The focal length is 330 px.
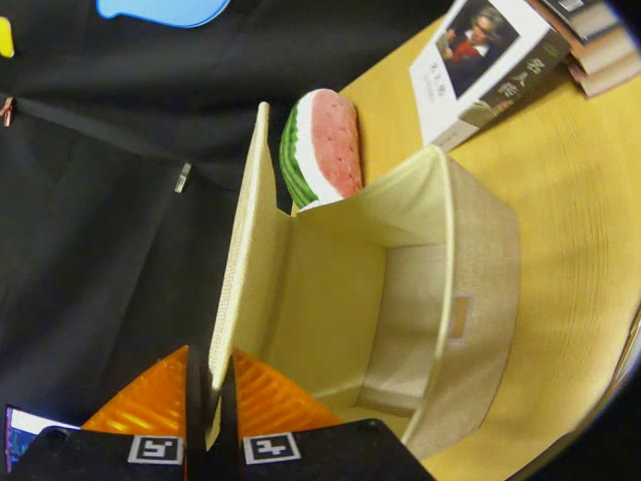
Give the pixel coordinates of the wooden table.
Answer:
(582, 172)

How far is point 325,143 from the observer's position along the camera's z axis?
508 millimetres

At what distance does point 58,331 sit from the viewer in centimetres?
68.2

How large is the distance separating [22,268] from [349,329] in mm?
919

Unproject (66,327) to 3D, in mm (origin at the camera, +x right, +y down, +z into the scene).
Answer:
(-694, 316, 699)

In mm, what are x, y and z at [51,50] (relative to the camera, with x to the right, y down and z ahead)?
(-681, -607, 513)

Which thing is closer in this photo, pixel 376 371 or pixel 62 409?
pixel 376 371

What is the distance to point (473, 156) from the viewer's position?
385 mm

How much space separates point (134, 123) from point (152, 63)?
272mm

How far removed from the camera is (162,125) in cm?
83.8

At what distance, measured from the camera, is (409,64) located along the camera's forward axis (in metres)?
0.511

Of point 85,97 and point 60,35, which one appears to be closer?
point 60,35

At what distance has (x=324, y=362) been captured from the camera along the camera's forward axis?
34.7cm

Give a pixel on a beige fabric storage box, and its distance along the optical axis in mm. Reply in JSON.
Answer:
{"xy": [463, 281], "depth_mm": 193}

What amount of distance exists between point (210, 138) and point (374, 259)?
2.373ft

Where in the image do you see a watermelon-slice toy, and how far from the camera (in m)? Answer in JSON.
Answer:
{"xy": [323, 147], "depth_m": 0.505}

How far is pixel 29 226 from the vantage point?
0.684 metres

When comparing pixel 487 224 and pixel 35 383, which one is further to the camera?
pixel 35 383

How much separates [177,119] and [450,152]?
0.763 m

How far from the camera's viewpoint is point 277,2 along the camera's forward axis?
1.626 feet
